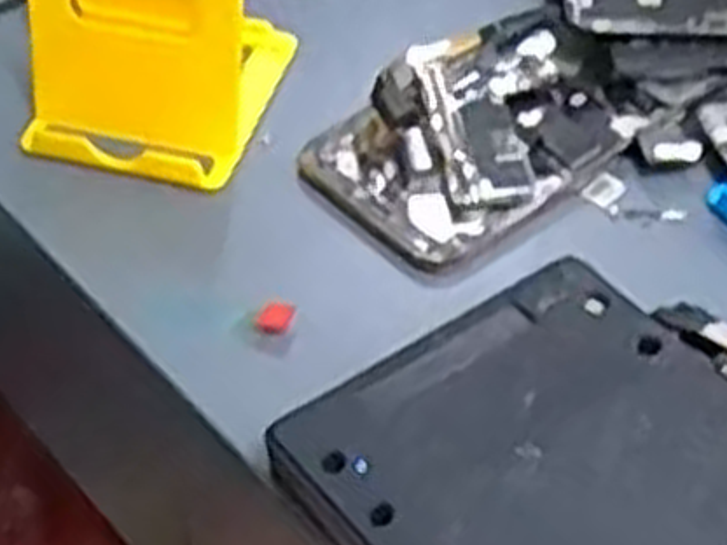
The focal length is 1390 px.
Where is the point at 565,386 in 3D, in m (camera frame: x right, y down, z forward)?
(0.054, 0.031, 0.370)

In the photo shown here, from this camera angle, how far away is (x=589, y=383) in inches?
14.60

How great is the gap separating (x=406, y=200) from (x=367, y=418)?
10.0 centimetres

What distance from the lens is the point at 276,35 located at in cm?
49.1

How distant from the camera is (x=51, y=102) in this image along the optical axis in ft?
1.476

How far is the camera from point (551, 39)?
49.0cm

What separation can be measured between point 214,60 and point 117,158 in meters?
0.045

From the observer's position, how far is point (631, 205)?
0.438 metres

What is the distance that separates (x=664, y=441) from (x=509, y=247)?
3.55 inches

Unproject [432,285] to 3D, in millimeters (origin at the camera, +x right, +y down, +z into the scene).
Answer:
(20, 4, 416)

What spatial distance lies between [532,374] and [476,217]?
7.6 cm

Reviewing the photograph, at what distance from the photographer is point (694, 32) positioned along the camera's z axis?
47.1 centimetres

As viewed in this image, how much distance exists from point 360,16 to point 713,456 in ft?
0.735

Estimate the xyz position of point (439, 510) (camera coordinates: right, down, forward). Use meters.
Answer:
(0.019, 0.059, 0.341)

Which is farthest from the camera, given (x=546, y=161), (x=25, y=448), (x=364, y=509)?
(x=25, y=448)

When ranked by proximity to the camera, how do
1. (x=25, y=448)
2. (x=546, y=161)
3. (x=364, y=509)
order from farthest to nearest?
(x=25, y=448), (x=546, y=161), (x=364, y=509)

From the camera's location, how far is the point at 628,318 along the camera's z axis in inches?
15.26

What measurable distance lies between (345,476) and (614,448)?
0.069 metres

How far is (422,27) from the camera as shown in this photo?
501 millimetres

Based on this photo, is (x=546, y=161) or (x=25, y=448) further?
(x=25, y=448)

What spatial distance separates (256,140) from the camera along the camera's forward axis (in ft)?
1.488

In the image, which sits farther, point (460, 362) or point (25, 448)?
point (25, 448)
